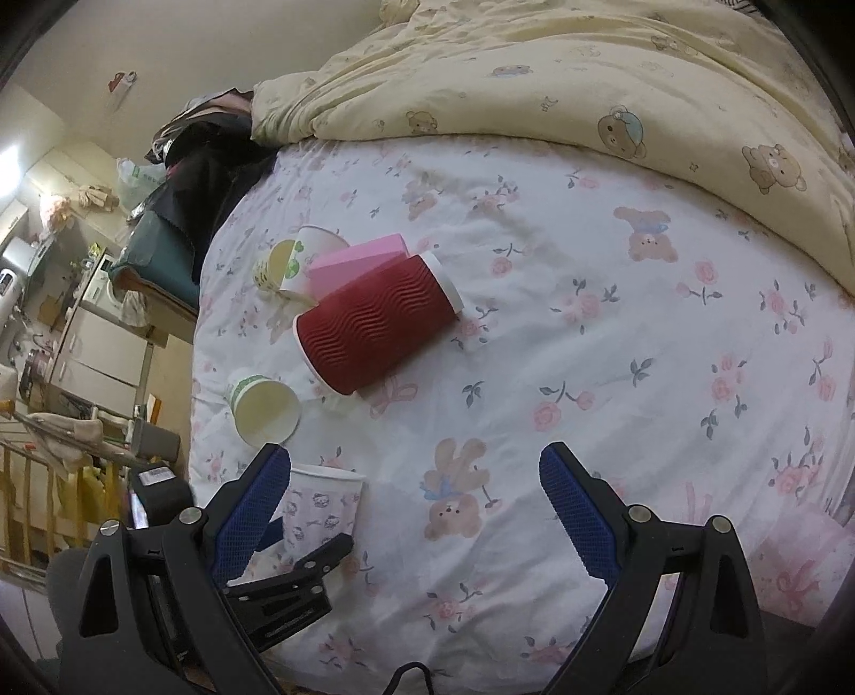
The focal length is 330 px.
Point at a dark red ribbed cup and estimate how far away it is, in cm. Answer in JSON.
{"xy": [363, 329], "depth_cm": 25.1}
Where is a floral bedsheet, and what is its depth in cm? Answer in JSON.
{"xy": [634, 322], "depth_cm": 20.2}
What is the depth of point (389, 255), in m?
0.298
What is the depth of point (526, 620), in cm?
15.0
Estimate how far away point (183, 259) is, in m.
0.567
